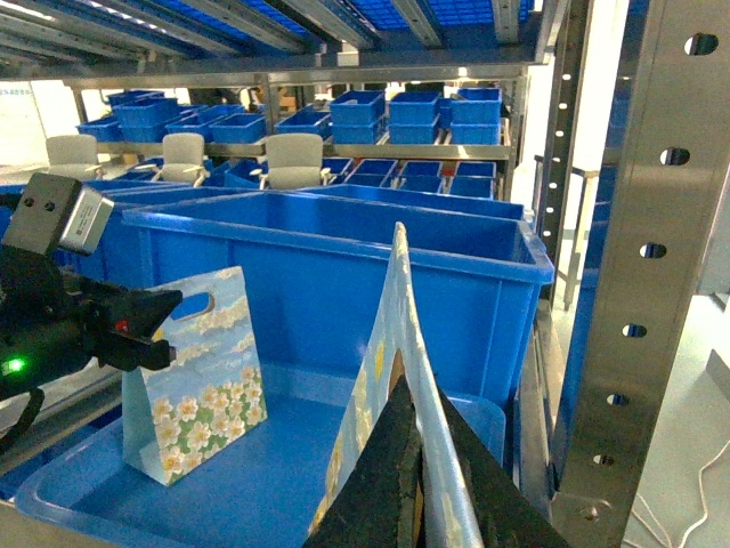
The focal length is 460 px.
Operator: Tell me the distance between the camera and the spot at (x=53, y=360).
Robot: Maybe 261 millimeters.
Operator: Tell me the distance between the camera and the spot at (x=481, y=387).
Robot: Maybe 469 millimeters.
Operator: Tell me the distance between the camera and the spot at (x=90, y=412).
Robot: Maybe 479 millimeters.
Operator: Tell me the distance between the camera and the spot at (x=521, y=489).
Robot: Maybe 346 millimeters.
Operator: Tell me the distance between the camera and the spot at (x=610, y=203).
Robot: Maybe 240 millimeters.
